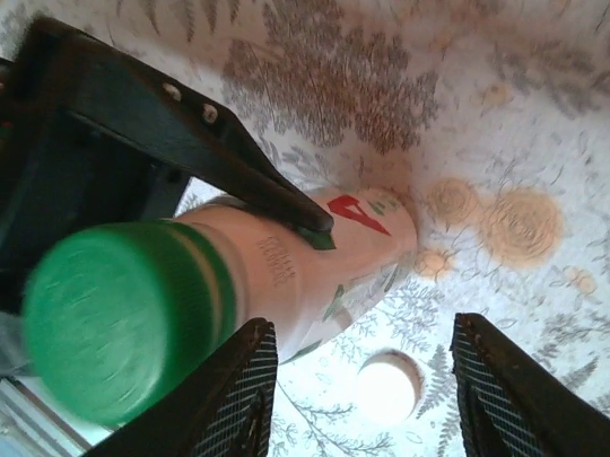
Query: Approaching the green cap at pixel <111, 322> to sweep it apart from the white cap at pixel <388, 387>: come at it from the left or right, in camera terms?
a) left
b) right
Result: b
Query: After rotating the frame by 180°, which direction from the white cap at pixel <388, 387>, right or left, would you look to find the green cap at pixel <111, 322>?
a) right
b) left
Result: a
Query: Does reaching the green cap at pixel <111, 322> with the camera take a longer move than reaching the white cap at pixel <388, 387>?
a) yes
b) no
Result: b
